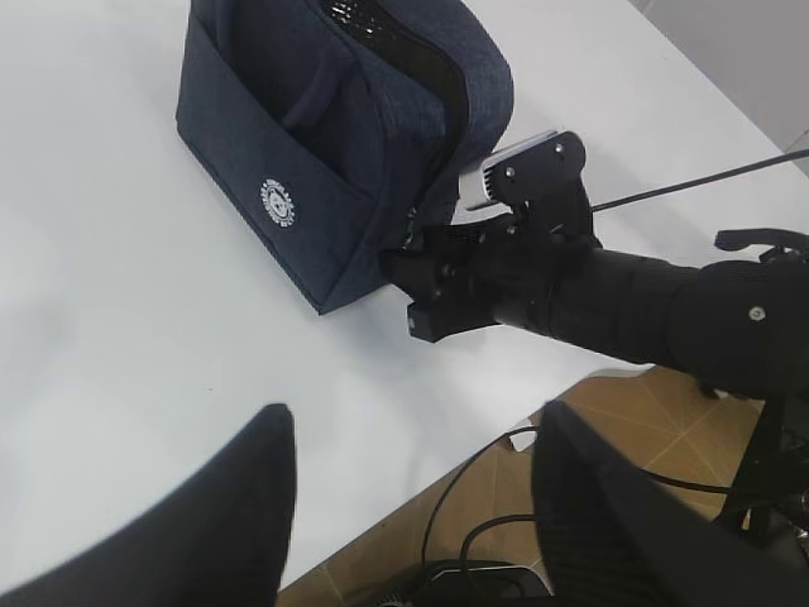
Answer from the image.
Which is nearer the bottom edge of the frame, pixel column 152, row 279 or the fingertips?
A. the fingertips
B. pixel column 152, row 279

A

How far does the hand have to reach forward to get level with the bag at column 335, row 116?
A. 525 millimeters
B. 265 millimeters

B

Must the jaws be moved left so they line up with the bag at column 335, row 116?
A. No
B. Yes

B

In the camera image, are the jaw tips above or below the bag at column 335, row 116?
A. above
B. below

B

